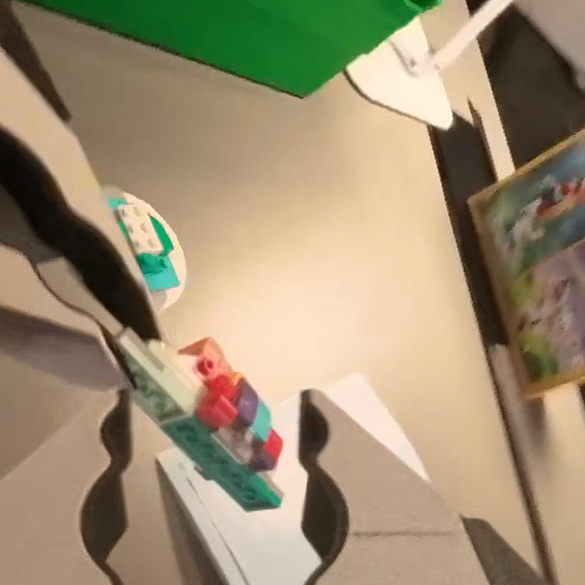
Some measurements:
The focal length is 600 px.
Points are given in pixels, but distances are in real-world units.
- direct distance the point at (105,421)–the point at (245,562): 169 mm
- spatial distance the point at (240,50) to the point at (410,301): 204 mm
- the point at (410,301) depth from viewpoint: 478 mm
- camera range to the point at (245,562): 251 mm
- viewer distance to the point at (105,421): 114 mm
